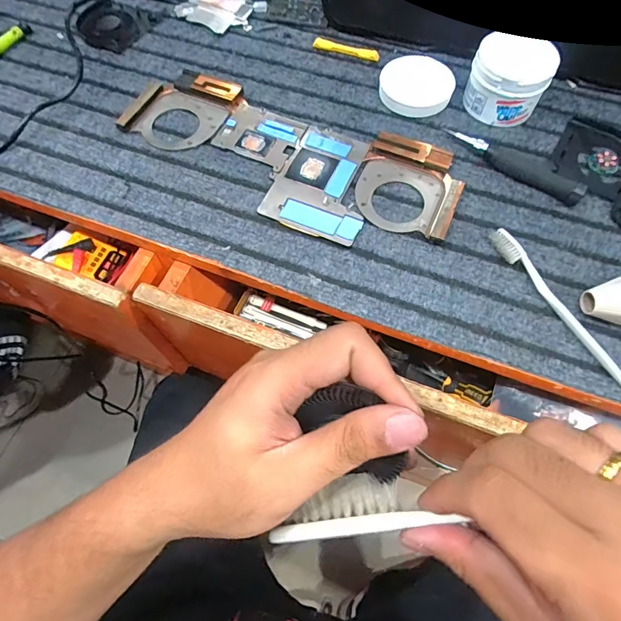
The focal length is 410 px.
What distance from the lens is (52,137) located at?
436 mm

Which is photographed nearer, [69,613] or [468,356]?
[69,613]

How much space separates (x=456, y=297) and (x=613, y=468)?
8.40 inches

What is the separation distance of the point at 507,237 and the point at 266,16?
0.41 meters

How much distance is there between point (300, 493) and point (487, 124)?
1.394 feet

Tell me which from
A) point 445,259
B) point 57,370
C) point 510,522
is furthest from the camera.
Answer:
point 57,370

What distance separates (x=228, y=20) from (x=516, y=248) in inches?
17.51

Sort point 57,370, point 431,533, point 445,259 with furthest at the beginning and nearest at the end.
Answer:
point 57,370
point 445,259
point 431,533

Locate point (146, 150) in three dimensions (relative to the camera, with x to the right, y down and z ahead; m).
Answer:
(-0.171, -0.166, 0.430)

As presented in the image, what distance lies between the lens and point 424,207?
0.39 meters

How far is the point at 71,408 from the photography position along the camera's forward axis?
3.624ft

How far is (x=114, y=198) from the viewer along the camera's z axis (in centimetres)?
40.0

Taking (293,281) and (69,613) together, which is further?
(293,281)

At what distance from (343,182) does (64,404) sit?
1036 mm

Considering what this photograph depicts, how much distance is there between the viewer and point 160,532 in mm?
182

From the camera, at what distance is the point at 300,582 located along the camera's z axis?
2.952ft

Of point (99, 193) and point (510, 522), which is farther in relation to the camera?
point (99, 193)

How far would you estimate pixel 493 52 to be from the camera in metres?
0.40

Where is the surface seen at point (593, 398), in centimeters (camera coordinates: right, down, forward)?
(21.9, 6.8, 32.0)

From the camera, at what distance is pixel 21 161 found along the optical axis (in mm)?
421

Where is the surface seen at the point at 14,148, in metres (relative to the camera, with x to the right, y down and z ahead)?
(-0.305, -0.167, 0.428)

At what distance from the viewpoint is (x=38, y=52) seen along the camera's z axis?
0.50 meters

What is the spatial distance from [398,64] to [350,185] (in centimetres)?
16.6
